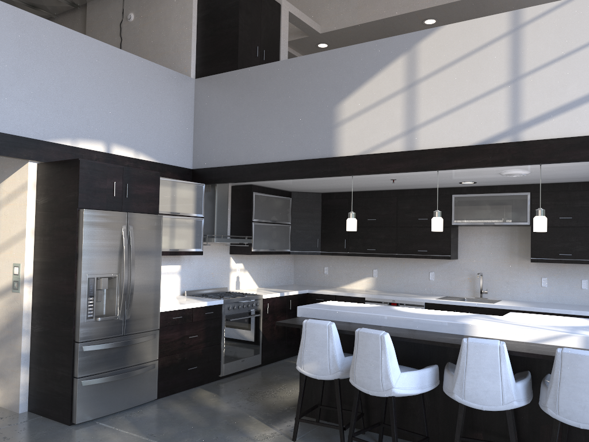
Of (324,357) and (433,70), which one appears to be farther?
(433,70)

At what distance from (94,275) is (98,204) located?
1.98 ft

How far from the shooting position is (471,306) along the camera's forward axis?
5938 mm

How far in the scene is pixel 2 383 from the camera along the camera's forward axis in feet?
15.0

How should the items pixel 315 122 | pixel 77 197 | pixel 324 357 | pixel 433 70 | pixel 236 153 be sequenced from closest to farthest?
pixel 324 357 < pixel 77 197 < pixel 433 70 < pixel 315 122 < pixel 236 153

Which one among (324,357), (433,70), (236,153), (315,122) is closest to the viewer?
(324,357)

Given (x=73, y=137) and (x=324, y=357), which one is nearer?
(x=324, y=357)

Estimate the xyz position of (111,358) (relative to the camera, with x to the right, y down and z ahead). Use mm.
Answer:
(-1576, 1112, 4388)

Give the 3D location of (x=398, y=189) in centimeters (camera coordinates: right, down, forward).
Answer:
(138, -53, 679)

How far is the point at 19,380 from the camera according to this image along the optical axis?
14.5 ft

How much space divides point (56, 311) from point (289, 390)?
2406 mm

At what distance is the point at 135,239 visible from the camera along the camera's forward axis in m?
4.60

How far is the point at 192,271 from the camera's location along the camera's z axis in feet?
20.3

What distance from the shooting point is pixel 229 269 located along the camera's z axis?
6760 millimetres

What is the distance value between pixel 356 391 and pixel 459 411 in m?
0.69

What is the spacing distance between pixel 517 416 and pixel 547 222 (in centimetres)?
297

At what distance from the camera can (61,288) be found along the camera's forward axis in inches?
168

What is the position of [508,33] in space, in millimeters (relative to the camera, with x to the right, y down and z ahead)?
(1784, -1630, 4248)

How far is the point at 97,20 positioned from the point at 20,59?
3227 mm

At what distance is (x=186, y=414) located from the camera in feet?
14.7

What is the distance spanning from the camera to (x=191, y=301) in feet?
17.7

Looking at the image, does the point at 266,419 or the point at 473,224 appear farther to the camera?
the point at 473,224

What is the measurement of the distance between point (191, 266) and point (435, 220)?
3020 mm
